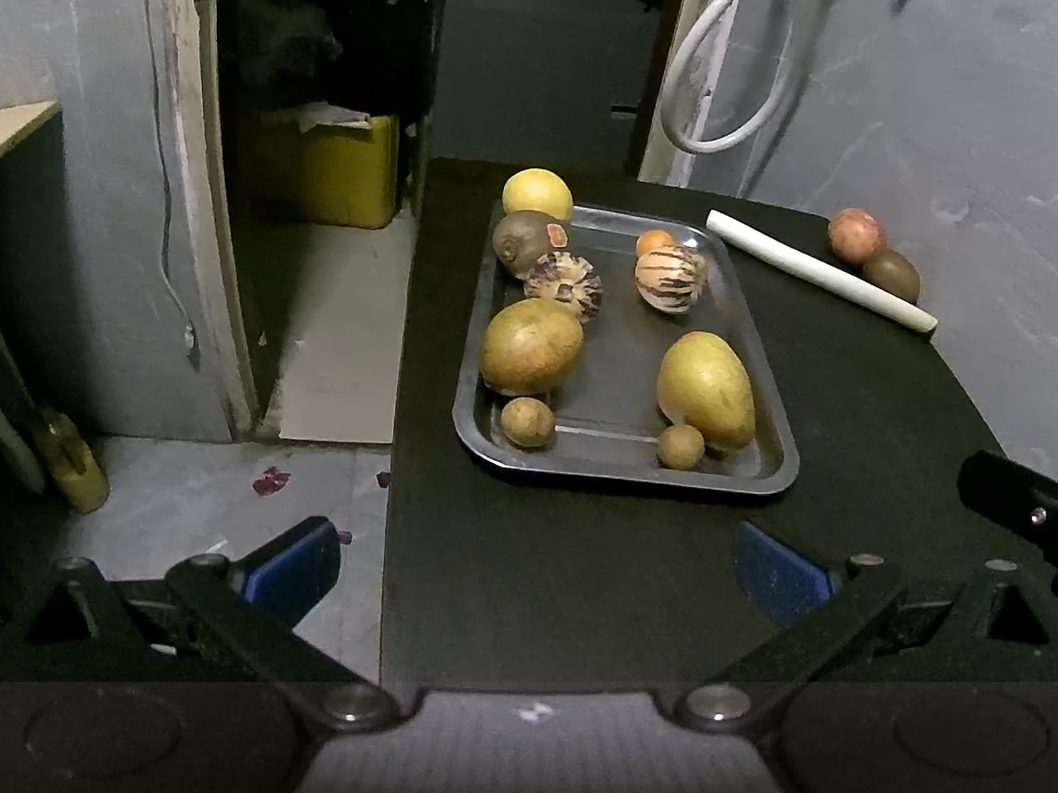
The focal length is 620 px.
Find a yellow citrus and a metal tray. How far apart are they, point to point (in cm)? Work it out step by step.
Yellow citrus: pixel (537, 193), depth ≈ 47.8 cm
Metal tray: pixel (769, 463), depth ≈ 35.7 cm
Gap across the image ≈ 24.3 cm
Depth gap = 47.8 − 35.7 = 12.1 cm
Straight-line distance = √(gap across the image² + depth gap²) = √(24.3² + 12.1²) = 27.1 cm
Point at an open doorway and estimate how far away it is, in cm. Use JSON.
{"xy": [448, 4], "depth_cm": 101.3}
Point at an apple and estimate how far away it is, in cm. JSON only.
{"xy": [857, 233], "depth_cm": 56.5}
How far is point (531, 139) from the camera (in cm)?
123.6
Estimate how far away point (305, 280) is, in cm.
160.6
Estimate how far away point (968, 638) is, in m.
0.063
